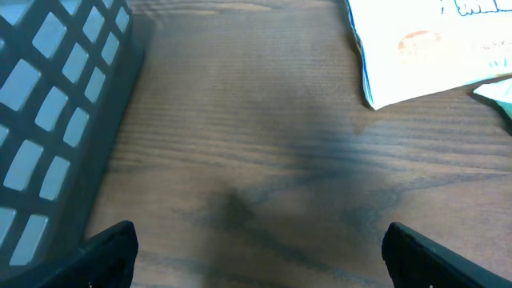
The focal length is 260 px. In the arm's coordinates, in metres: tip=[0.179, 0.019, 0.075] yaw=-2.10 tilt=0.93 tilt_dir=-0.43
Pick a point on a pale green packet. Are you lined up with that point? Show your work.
Pale green packet: pixel (497, 91)
Going straight down, the gripper lands at: (273, 253)
Gap right in the image ≈ 0.164 m
Gap up in the image ≈ 0.105 m
Image right, in the arm's axes = (cos(yaw), sin(yaw)) = (cos(-2.10), sin(-2.10)) = (-0.505, -0.863)
Image up, in the arm's axes = (-sin(yaw), cos(yaw)) = (0.863, -0.505)
Move = gap right × image right + gap up × image up = 0.164 × (-0.505, -0.863) + 0.105 × (0.863, -0.505) = (0.008, -0.195) m
New position = tip + move = (0.179, 0.019) + (0.008, -0.195) = (0.187, -0.176) m
Length of the move = √(0.008² + (-0.195)²) = 0.195 m
Lined up (within 0.02 m)? 0.195 ≥ 0.02, so no
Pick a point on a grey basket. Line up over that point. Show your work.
Grey basket: pixel (72, 56)
Going straight down, the gripper lands at: (273, 253)
Gap right in the image ≈ -0.119 m
Gap up in the image ≈ 0.109 m
Image right, in the arm's axes = (cos(yaw), sin(yaw)) = (cos(-2.10), sin(-2.10)) = (-0.505, -0.863)
Image up, in the arm's axes = (-sin(yaw), cos(yaw)) = (0.863, -0.505)
Move = gap right × image right + gap up × image up = -0.119 × (-0.505, -0.863) + 0.109 × (0.863, -0.505) = (0.154, 0.048) m
New position = tip + move = (0.179, 0.019) + (0.154, 0.048) = (0.333, 0.067) m
Length of the move = √(0.154² + 0.048²) = 0.161 m
Lined up before the move (within 0.02 m)? 0.161 ≥ 0.02, so no
